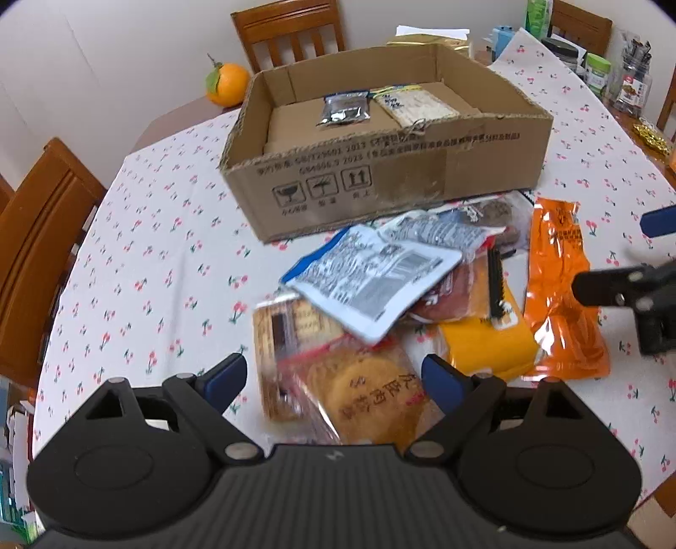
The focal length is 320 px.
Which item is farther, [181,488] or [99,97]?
[99,97]

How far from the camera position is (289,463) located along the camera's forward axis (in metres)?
0.055

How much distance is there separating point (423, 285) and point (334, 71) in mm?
340

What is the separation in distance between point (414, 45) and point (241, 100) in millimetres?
291

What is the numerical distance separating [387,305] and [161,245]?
0.802ft

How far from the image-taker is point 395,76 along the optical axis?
0.352 m

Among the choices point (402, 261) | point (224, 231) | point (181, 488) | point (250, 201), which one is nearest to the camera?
point (181, 488)

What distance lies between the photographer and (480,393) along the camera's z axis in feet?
0.272

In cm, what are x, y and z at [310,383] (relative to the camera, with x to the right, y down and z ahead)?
(-1.1, 4.6, 14.1)

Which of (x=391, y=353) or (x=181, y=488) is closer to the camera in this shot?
(x=181, y=488)

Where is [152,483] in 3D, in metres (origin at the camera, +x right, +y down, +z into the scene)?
(-0.035, 0.038, 0.043)

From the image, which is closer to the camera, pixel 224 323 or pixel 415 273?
pixel 415 273

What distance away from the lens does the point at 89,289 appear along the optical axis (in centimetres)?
27.5

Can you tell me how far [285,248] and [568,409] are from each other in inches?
8.60

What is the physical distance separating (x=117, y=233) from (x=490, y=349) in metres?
0.401

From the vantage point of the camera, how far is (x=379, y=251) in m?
0.192

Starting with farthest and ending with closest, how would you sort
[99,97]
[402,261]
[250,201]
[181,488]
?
[99,97] → [250,201] → [402,261] → [181,488]

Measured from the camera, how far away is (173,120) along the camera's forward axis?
495mm

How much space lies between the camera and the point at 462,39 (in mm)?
349

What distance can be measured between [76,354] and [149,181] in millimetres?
254

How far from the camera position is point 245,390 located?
0.615 feet

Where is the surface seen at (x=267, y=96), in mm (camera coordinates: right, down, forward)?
(-88, -245, 354)

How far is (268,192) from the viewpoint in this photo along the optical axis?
0.678ft
